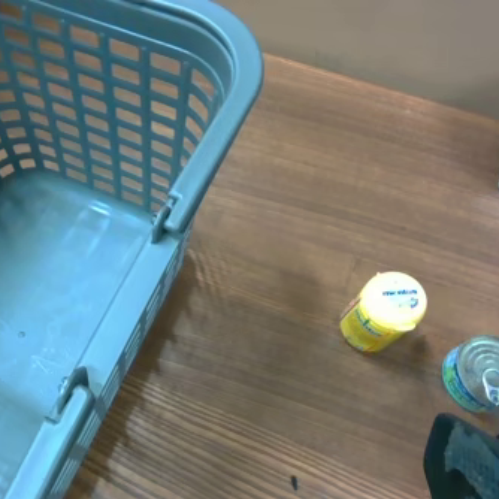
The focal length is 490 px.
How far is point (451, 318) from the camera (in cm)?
53.0
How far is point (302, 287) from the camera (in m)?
0.54
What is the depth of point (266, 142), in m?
0.63
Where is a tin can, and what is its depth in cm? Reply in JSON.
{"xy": [487, 371], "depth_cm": 47.1}
